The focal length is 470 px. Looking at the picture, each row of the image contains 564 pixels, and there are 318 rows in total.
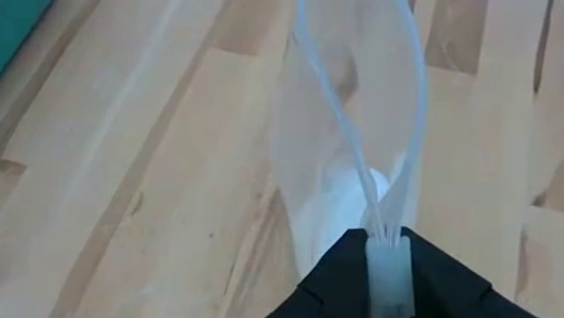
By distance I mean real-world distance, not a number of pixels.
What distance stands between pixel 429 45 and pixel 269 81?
135 millimetres

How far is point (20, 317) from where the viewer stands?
30.2 cm

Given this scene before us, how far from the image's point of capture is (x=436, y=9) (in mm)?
397

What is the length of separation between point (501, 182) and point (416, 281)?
271 mm

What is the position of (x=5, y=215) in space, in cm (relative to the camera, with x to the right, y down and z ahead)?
(-19.2, 3.9, 33.9)

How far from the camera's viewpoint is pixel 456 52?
0.372 metres

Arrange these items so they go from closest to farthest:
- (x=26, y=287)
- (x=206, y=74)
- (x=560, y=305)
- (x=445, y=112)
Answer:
(x=560, y=305) < (x=26, y=287) < (x=445, y=112) < (x=206, y=74)

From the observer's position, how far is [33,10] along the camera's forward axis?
41.4cm

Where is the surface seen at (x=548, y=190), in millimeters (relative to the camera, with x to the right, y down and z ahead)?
(186, 22, 307)

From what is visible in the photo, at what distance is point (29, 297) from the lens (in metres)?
0.308

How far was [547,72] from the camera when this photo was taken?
353 mm

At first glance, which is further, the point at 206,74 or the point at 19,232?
the point at 206,74

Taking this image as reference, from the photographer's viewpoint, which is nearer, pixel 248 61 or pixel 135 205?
pixel 135 205

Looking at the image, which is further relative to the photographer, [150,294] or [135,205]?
[135,205]

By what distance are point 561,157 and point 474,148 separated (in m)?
0.063

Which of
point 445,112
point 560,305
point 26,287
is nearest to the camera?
point 560,305

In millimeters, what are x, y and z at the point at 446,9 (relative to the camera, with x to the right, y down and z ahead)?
(144, -130, 396)

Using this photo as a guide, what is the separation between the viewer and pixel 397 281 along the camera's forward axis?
0.084m

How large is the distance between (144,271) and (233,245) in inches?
2.35

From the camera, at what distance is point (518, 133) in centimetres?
33.1

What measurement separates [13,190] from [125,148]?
0.082 meters

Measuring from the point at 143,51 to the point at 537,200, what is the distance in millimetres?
330

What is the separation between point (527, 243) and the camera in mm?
291
